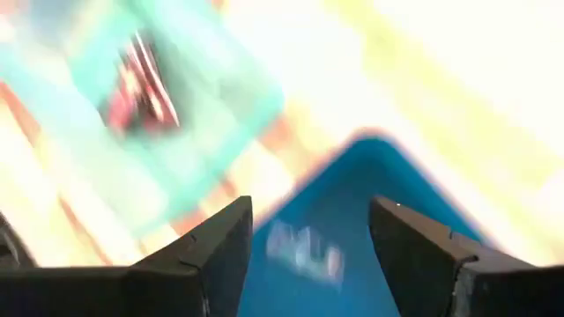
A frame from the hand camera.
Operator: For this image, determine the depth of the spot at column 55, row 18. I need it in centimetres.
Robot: It's about 34.2 cm away.
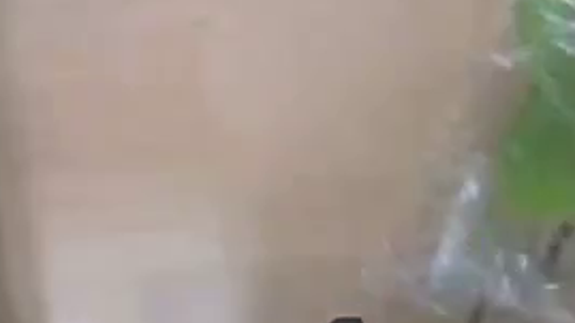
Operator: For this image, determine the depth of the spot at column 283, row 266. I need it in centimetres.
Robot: It's about 12.6 cm away.
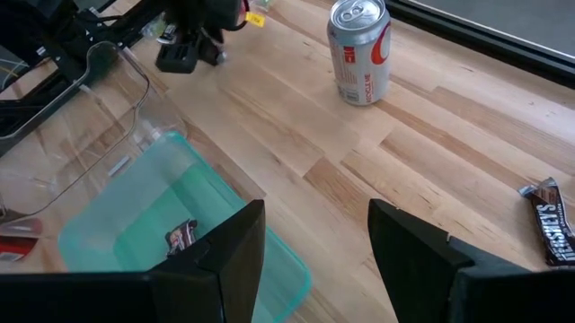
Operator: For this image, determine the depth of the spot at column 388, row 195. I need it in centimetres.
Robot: It's about 33.0 cm away.
